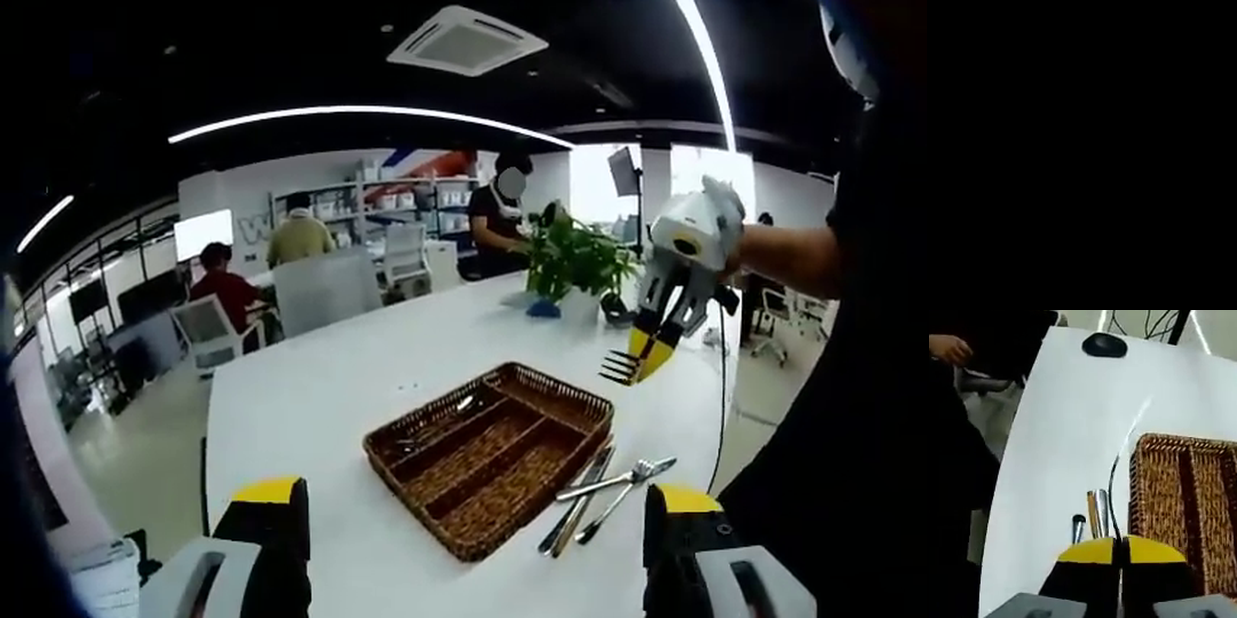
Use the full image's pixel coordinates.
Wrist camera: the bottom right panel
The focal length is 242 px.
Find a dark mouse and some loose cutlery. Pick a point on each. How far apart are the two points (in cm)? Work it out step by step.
Dark mouse: at (1104, 344), depth: about 51.4 cm
Loose cutlery: at (1095, 517), depth: about 32.9 cm
Offset across the image: about 31.4 cm
Depth offset = 51.4 - 32.9 = 18.5 cm
Straight-line distance = sqrt(offset across the image^2 + depth offset^2) = sqrt(31.4^2 + 18.5^2) = 36.4 cm
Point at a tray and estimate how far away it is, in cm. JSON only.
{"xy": [1210, 520], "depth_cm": 35.0}
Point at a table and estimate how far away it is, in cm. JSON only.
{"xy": [1196, 403], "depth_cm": 50.3}
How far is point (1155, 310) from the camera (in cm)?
249.1
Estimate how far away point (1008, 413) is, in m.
1.183
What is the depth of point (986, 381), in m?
0.749
